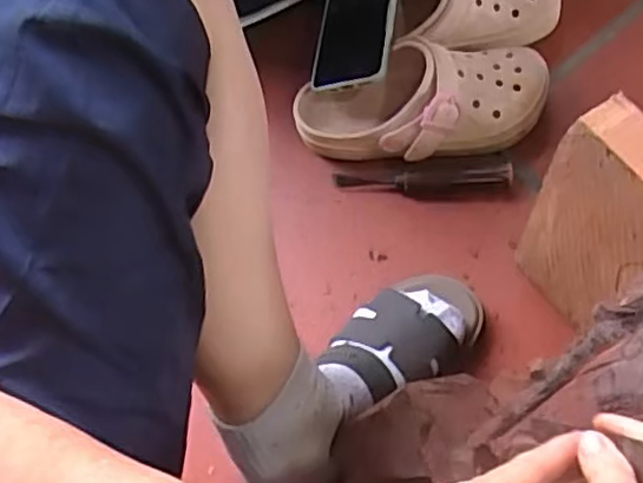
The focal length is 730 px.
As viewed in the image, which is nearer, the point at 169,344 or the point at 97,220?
the point at 97,220

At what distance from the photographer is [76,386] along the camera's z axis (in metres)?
0.372

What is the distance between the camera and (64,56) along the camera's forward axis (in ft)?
1.108

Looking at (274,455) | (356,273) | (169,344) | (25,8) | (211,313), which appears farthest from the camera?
(356,273)

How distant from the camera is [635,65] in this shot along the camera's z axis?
0.770 m

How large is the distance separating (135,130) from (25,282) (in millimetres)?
86

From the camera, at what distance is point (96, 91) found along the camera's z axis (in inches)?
13.38

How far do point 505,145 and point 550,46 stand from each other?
1.077 ft

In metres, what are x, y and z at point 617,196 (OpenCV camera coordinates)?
(0.194, -0.029, 0.460)

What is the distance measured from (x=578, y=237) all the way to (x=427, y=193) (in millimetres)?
191

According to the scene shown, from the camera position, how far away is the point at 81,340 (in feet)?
1.204

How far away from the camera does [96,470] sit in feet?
1.122

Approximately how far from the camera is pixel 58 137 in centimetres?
33.8

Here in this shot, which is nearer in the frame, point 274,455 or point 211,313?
point 211,313

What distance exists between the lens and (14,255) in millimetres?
353

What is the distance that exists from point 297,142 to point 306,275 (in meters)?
0.136

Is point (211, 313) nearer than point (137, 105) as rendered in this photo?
No

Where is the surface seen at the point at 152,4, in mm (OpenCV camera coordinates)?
(-77, -111, 350)

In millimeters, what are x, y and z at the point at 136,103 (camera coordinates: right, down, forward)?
(-82, -63, 341)

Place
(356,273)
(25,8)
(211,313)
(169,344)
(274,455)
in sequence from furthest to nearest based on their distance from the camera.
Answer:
(356,273) → (274,455) → (211,313) → (169,344) → (25,8)

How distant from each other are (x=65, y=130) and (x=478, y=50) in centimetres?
47.9

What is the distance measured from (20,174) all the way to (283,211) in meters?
0.375

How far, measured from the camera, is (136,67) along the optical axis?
33.8 centimetres
